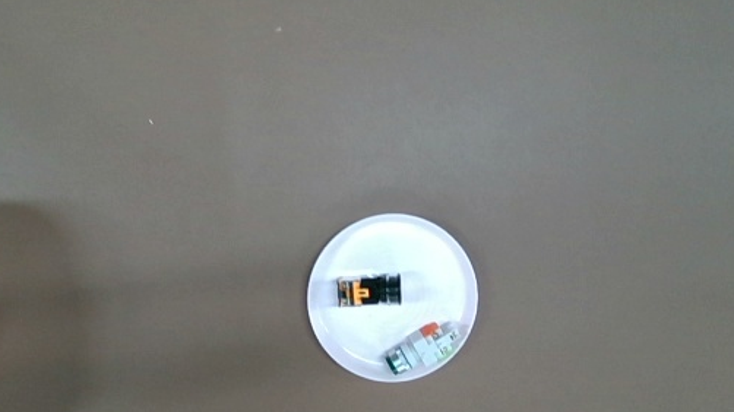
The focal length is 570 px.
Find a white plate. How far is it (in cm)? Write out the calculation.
Position in the image: (394, 243)
Edges: (333, 357), (452, 239)
Span in the image = √((452 - 333)² + (357 - 239)²) = 168 px
True span ≈ 18.3 cm
Distance from the camera = focal length · true span / span in the image = 570 · 18.3 / 168 = 62.1 cm
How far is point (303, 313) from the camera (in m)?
0.632
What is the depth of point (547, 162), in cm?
60.9
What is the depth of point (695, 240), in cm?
61.8
